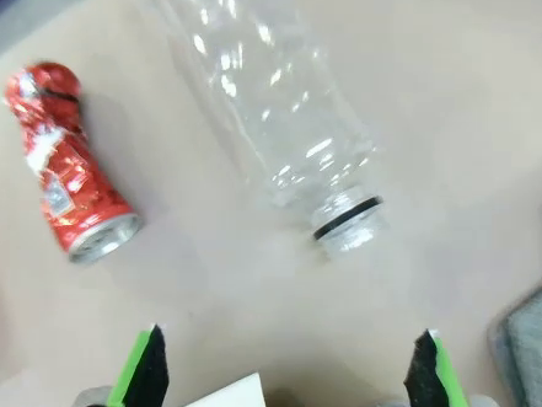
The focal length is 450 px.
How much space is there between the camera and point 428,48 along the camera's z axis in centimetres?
28.7

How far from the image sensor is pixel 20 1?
4.704ft

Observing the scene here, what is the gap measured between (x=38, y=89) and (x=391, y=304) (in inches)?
10.41

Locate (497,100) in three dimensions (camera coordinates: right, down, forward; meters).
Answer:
(0.157, -0.074, 0.278)

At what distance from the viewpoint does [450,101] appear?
0.281m

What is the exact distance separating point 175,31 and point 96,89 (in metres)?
0.072

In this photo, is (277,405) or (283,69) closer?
(277,405)

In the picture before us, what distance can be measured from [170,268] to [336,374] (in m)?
0.126

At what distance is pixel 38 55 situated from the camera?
12.48 inches

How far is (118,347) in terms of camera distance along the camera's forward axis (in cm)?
27.6

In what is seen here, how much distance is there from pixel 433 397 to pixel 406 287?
0.160m

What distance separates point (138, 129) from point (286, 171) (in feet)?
0.352

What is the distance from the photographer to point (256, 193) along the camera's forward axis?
0.930 feet

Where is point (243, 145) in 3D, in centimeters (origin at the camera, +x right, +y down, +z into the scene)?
(-1.7, -3.8, 28.9)

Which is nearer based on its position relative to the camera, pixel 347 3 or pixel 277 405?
pixel 277 405

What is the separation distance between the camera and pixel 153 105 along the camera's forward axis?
0.299m

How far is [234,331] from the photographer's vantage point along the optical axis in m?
0.272

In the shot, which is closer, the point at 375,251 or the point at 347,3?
the point at 375,251

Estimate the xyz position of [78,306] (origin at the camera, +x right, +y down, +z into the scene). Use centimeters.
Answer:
(-13.3, 7.0, 28.3)

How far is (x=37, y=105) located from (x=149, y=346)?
0.201m

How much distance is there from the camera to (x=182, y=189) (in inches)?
11.33
